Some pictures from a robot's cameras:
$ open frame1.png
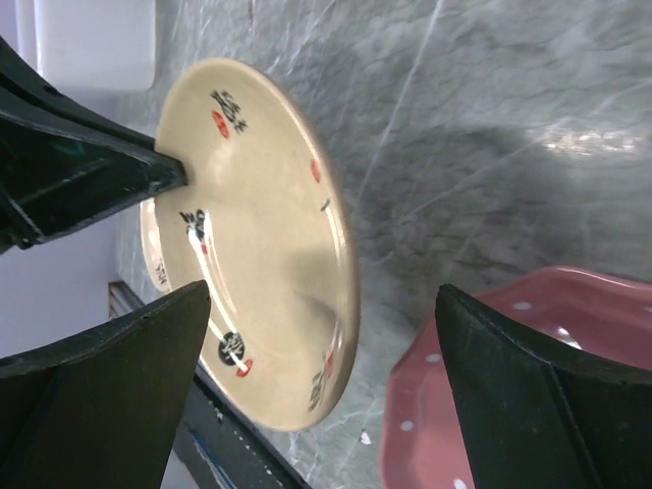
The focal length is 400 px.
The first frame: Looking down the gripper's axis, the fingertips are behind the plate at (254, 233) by 3.4 cm.
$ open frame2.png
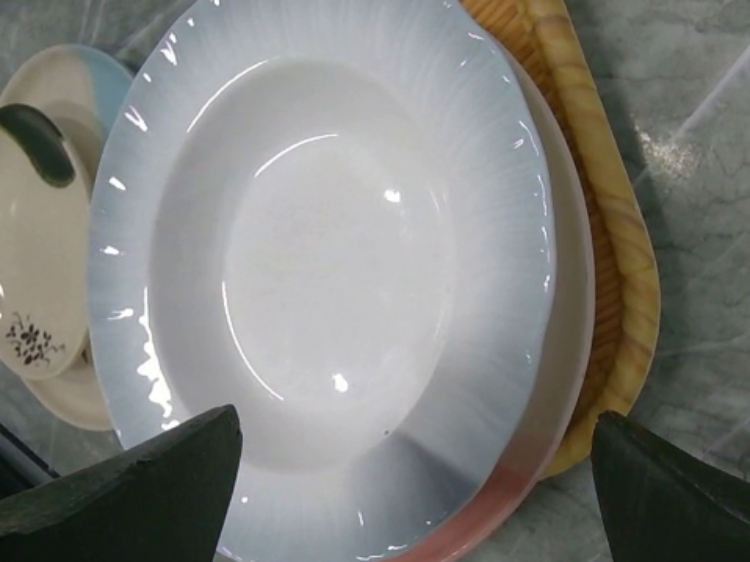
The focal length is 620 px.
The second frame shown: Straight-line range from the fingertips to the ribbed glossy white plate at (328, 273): 8.8 cm.
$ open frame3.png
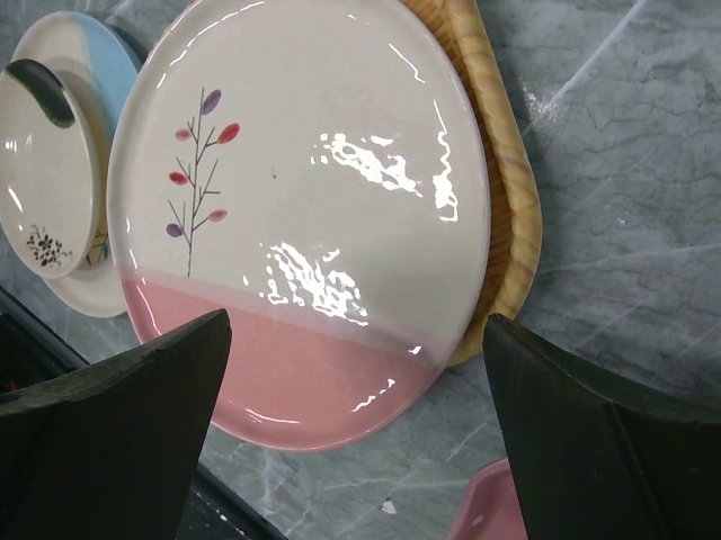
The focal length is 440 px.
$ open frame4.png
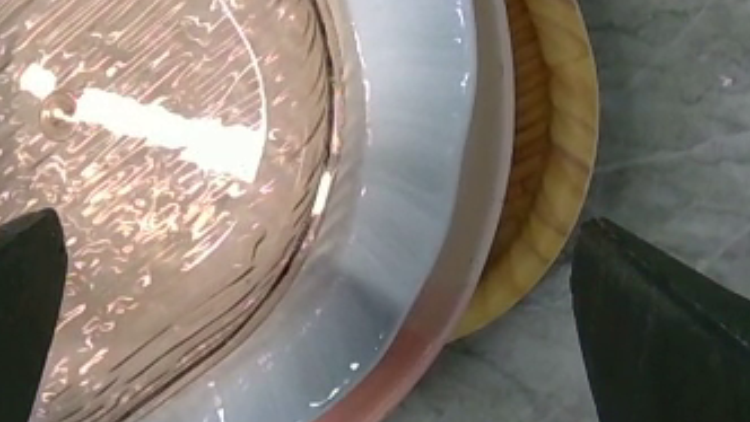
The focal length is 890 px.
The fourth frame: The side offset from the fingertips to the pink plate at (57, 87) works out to 6.3 cm left.
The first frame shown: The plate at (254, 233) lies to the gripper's left.
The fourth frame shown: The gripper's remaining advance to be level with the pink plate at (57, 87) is 6.0 cm.
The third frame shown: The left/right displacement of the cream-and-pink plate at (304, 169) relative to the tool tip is 2.3 cm left.
